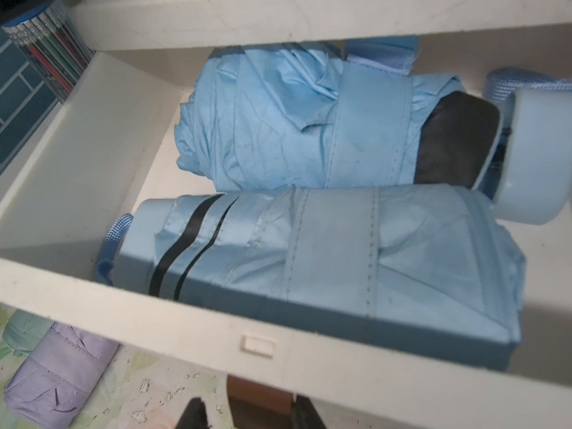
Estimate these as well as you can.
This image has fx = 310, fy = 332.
Input: How far into the scene is the surface at (436, 124), counting from the camera (centimeters)?
Output: 14.3
Input: How far does the camera sit from the surface at (355, 95) (centimeters)?
Output: 14.7
Input: Can you tell if the surface at (437, 268) is closer to the camera than the surface at (556, 180)? Reply YES or NO.
Output: YES.
Input: How far back from the lens is the surface at (516, 150) (centimeters)?
Output: 14.2
Input: How far is the surface at (55, 426) from where the picture was taken (centimeters)?
Output: 24.4
Input: What is the depth value of the surface at (560, 196) (centimeters)?
Output: 14.5
